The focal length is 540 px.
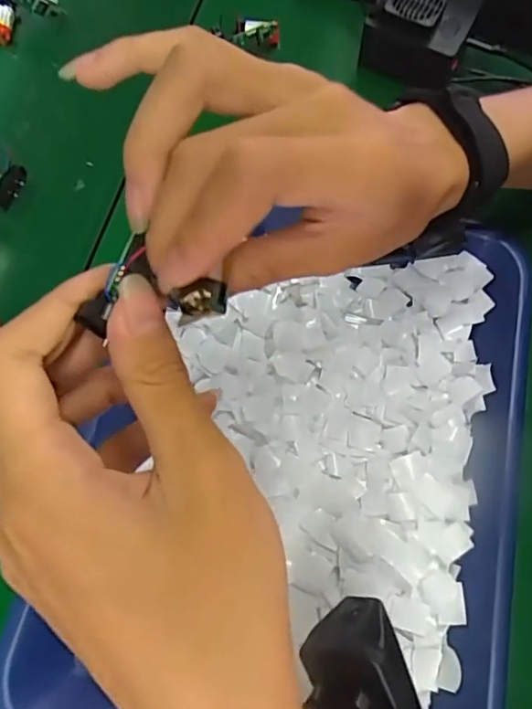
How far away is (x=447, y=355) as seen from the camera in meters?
0.35

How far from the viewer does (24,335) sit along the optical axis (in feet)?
0.53

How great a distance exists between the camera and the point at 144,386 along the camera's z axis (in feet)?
0.53

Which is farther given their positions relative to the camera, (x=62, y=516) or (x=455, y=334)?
(x=455, y=334)

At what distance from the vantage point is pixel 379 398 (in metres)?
0.35

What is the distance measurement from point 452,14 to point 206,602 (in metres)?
0.44

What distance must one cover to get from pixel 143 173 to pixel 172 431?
3.10 inches

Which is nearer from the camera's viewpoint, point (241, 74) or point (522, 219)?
point (241, 74)

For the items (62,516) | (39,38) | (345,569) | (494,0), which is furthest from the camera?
(39,38)

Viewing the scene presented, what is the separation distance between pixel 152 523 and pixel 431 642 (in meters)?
0.23

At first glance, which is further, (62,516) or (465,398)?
(465,398)

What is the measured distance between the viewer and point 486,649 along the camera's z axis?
0.29 metres

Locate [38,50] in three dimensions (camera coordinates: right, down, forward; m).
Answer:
(-0.196, -0.262, 0.450)

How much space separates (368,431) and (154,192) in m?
0.23

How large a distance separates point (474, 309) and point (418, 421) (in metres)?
0.09

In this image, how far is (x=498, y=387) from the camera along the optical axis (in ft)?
1.08

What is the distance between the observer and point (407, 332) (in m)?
0.36

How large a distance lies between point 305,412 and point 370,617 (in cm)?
15.1

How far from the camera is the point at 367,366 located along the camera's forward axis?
0.35 metres

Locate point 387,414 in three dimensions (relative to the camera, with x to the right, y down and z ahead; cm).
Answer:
(7.7, 3.7, 34.6)

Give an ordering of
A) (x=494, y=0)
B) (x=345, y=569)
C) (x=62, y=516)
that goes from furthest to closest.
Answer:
(x=494, y=0) → (x=345, y=569) → (x=62, y=516)

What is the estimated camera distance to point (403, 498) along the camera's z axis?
0.33 metres

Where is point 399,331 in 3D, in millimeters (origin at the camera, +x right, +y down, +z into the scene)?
(90, -16, 359)
